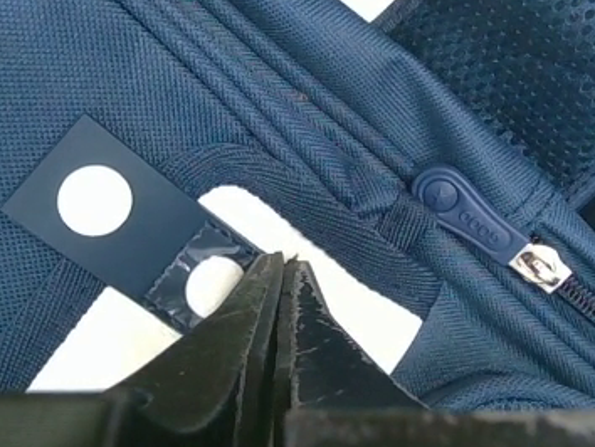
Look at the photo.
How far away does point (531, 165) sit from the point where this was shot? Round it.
15 centimeters

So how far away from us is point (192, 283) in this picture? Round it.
14 centimeters

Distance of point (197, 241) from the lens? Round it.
14 centimeters

